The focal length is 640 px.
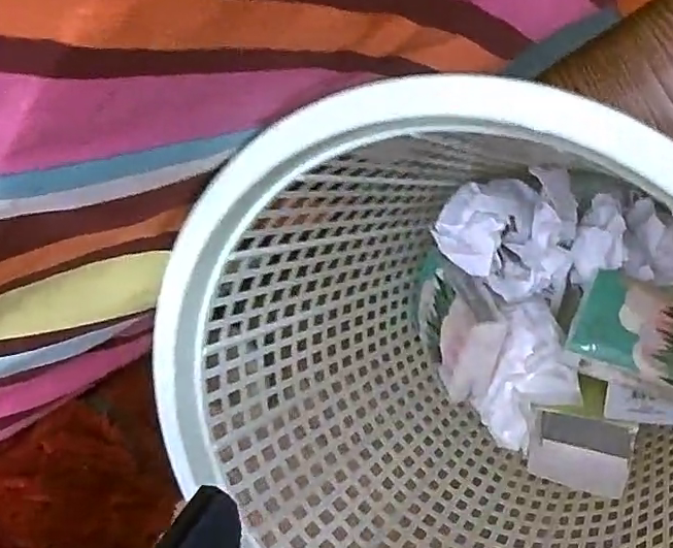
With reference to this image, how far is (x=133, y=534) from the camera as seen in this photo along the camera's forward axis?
1.108 ft

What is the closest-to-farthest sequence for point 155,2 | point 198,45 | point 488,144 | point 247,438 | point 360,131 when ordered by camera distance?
point 155,2
point 198,45
point 360,131
point 488,144
point 247,438

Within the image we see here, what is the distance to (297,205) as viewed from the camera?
0.762 feet

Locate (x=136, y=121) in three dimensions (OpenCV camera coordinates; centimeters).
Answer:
(-4.9, -3.6, 14.4)

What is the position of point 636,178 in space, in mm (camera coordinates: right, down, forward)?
(73, -25, 143)

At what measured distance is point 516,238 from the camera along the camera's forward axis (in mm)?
289

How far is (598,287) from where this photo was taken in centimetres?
28.8

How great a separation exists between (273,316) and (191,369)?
0.049 meters

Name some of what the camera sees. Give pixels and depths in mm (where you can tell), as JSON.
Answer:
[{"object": "white mesh wastebasket", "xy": [237, 252]}, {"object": "small white box", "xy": [576, 450], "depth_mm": 308}]

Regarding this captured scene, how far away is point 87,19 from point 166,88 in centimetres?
3.6

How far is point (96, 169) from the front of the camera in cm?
15.2

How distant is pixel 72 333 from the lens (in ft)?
0.744

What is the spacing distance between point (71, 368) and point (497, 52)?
23.3 centimetres

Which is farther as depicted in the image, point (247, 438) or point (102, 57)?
point (247, 438)

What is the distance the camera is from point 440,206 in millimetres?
330

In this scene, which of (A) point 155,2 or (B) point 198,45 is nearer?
(A) point 155,2

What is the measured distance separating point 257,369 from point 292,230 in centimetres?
6.8

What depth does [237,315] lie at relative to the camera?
255 millimetres
